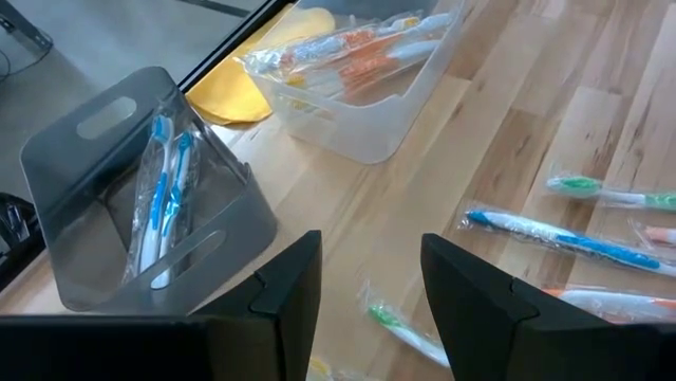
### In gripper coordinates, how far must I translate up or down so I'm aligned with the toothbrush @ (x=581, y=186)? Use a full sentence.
The up/down offset of the toothbrush @ (x=581, y=186) from the tool axis, in gripper coordinates, is 2.6 cm down.

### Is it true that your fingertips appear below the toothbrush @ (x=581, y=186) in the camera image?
Yes.

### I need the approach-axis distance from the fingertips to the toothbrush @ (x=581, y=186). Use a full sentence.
The approach-axis offset between the TCP and the toothbrush @ (x=581, y=186) is 14.3 cm.

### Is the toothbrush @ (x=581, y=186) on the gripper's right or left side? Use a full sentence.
Aligning the TCP with the toothbrush @ (x=581, y=186) requires a shift to the right.

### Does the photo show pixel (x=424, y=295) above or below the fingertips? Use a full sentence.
Pixel (x=424, y=295) appears below the fingertips in the photo.

